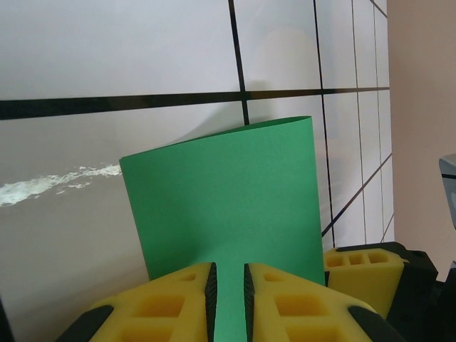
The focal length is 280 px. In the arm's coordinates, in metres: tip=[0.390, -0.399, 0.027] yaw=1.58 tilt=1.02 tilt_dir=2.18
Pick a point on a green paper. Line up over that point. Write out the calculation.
Green paper: at (229, 199)
Where the gripper would land: (196, 266)
Offset right in the image ~ 0.008 m
Offset up in the image ~ 0.025 m
Image right, in the arm's axes = (cos(yaw), sin(yaw)) = (cos(1.58), sin(1.58)) = (-0.009, 1.000)
Image up, in the arm's axes = (-sin(yaw), cos(yaw)) = (-1.000, -0.009)
Move = offset right * image right + offset up * image up = 0.008 * (-0.009, 1.000) + 0.025 * (-1.000, -0.009) = (-0.025, 0.008) m
Target = tip + move = (0.390, -0.399) + (-0.025, 0.008) = (0.365, -0.391) m
Distance to move = sqrt((-0.025)**2 + 0.008**2) = 0.026 m
Lined up to begin with (within 0.02 m)? 0.026 >= 0.02, so no
